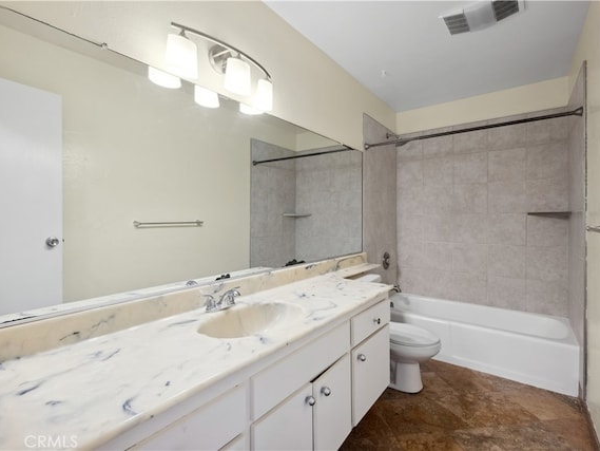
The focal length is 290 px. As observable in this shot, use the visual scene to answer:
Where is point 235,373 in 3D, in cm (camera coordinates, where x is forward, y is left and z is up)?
(80, 18, -41)

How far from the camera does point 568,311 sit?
238 cm

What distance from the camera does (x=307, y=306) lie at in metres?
1.33

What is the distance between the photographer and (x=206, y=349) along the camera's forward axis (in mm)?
876

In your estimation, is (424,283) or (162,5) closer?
(162,5)

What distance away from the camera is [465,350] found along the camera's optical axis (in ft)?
7.81

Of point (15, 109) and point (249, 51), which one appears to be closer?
point (15, 109)

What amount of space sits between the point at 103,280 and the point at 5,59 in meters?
0.71

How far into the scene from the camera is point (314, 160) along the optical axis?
2.07m

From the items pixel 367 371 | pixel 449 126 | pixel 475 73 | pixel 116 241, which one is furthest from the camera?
pixel 449 126

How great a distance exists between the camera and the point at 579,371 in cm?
195

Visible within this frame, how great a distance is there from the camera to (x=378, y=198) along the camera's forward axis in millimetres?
2789

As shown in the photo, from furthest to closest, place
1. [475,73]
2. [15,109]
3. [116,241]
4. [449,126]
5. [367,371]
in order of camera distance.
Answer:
[449,126]
[475,73]
[367,371]
[116,241]
[15,109]

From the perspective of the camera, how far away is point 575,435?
5.35 ft

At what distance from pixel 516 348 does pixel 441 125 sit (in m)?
2.11

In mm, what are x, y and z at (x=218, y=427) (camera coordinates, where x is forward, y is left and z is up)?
(750, 209, -518)

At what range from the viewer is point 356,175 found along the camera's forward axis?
8.15 feet

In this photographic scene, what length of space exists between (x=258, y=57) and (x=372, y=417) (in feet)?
7.32

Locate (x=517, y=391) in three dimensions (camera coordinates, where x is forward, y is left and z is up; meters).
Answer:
(2.05, -1.54, -1.17)

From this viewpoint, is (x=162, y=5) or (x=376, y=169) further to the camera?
(x=376, y=169)

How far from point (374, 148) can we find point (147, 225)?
216 centimetres

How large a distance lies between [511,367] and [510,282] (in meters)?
0.78

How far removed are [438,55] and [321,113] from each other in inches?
37.7
